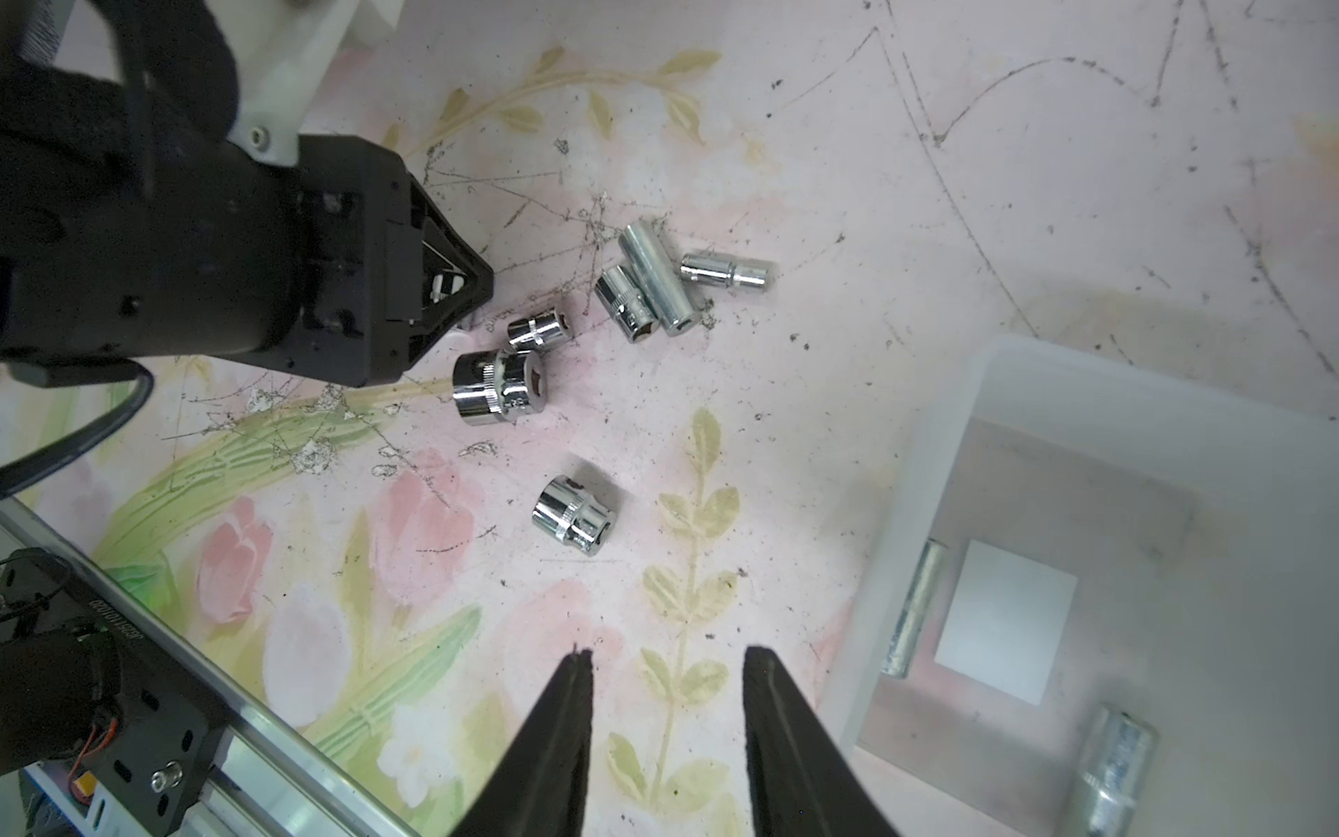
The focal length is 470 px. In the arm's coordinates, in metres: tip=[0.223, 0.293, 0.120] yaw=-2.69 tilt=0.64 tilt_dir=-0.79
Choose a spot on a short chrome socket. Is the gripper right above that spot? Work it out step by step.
Short chrome socket: pixel (499, 385)
Going straight down, the gripper lands at: (725, 573)
Offset right in the image ≈ -0.093 m
Offset up in the image ≈ 0.073 m
Image right, in the arm's axes = (cos(yaw), sin(yaw)) = (cos(-2.69), sin(-2.69)) = (-0.900, -0.436)
Image up, in the arm's axes = (-sin(yaw), cos(yaw)) = (0.436, -0.900)
Move = offset right × image right + offset up × image up = -0.093 × (-0.900, -0.436) + 0.073 × (0.436, -0.900) = (0.116, -0.025) m
Target = tip + move = (0.223, 0.293) + (0.116, -0.025) = (0.339, 0.268) m
Length of the move = √(0.116² + (-0.025)²) = 0.119 m
Lined up (within 0.02 m)? 0.119 ≥ 0.02, so no
